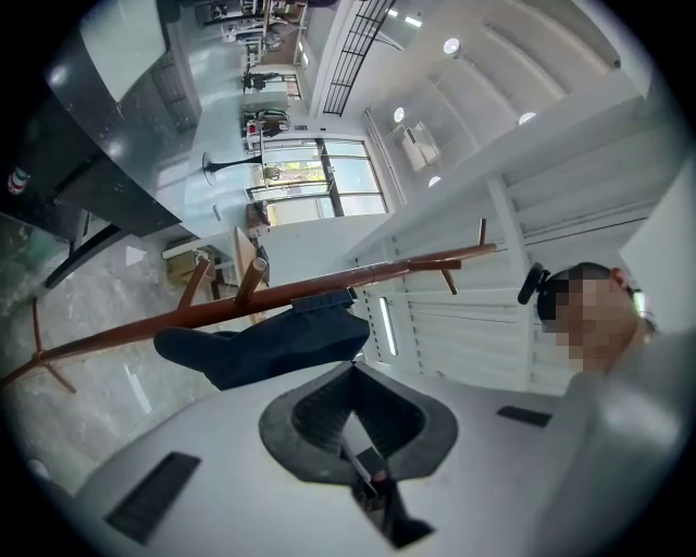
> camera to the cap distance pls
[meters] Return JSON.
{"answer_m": 0.18}
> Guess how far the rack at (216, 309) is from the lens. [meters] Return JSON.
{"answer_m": 0.20}
